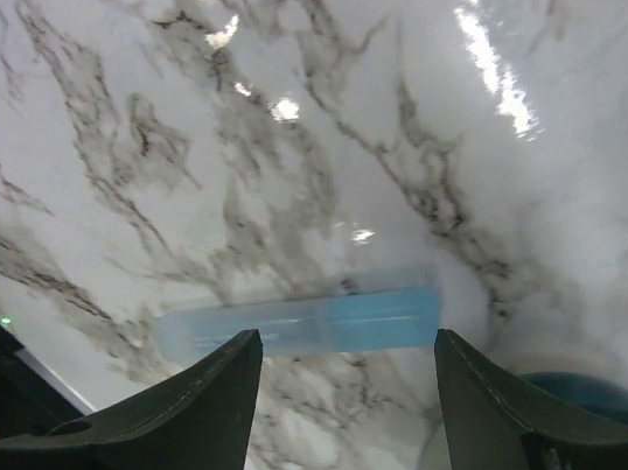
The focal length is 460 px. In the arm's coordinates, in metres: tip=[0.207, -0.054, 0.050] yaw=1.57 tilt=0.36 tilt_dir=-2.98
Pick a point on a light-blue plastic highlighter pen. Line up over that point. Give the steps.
Light-blue plastic highlighter pen: at (305, 325)
Where the gripper would land: (355, 288)
Gap right in the picture ≈ -0.019 m
Gap up in the picture ≈ -0.012 m
Picture right, in the arm's axes = (cos(yaw), sin(yaw)) = (cos(1.57), sin(1.57)) = (0.001, 1.000)
Picture up, in the arm's axes = (-sin(yaw), cos(yaw)) = (-1.000, 0.001)
Move = gap right × picture right + gap up × picture up = -0.019 × (0.001, 1.000) + (-0.012) × (-1.000, 0.001) = (0.012, -0.019) m
Goal = tip + move = (0.207, -0.054) + (0.012, -0.019) = (0.219, -0.073) m
Distance to move = √(0.012² + (-0.019)²) = 0.022 m
Already lined up (within 0.02 m)? 0.022 ≥ 0.02, so no
